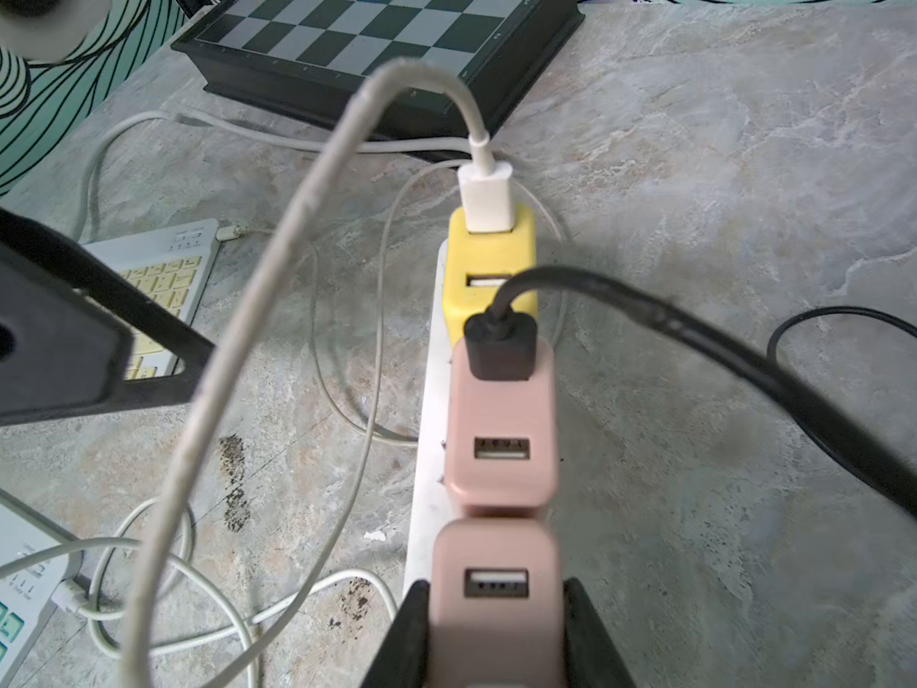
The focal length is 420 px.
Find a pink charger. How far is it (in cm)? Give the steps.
Location: (493, 647)
Endpoints: (429, 629), (564, 629)
Size in the image = 564 − 429 = 135 px
Physical size ≈ 2.6 cm
Depth = focal length × physical size ÷ size in the image = 420 × 2.6 ÷ 135 = 8.1 cm
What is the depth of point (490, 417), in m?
0.100
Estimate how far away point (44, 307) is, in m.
0.088
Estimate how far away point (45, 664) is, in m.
0.210
